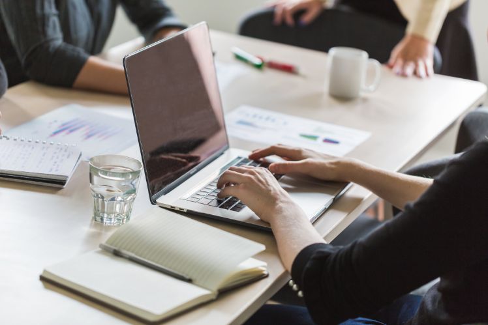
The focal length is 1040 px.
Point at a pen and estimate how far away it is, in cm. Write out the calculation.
Pixel: (143, 262)
Edges: (100, 245), (191, 281)
Apparent size = sqrt((191 - 100)^2 + (281 - 245)^2) = 98 px
Actual size: about 12.5 cm
Depth = focal length * actual size / apparent size = 1040 * 12.5 / 98 = 132.7 cm
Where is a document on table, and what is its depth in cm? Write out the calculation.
Pixel: (291, 130)
Edges: (225, 118), (362, 142)
Apparent size = sqrt((362 - 225)^2 + (142 - 118)^2) = 139 px
Actual size: about 24.5 cm
Depth = focal length * actual size / apparent size = 1040 * 24.5 / 139 = 183.3 cm
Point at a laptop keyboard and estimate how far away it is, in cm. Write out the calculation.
Pixel: (213, 190)
Edges: (201, 204), (264, 162)
Apparent size = sqrt((264 - 201)^2 + (204 - 162)^2) = 76 px
Actual size: about 10.9 cm
Depth = focal length * actual size / apparent size = 1040 * 10.9 / 76 = 149.2 cm
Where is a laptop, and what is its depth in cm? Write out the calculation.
Pixel: (196, 133)
Edges: (135, 53), (268, 229)
Apparent size = sqrt((268 - 135)^2 + (229 - 53)^2) = 221 px
Actual size: about 32.9 cm
Depth = focal length * actual size / apparent size = 1040 * 32.9 / 221 = 154.8 cm
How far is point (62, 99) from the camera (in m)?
1.920
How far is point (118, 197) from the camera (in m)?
1.426
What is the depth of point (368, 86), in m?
2.122
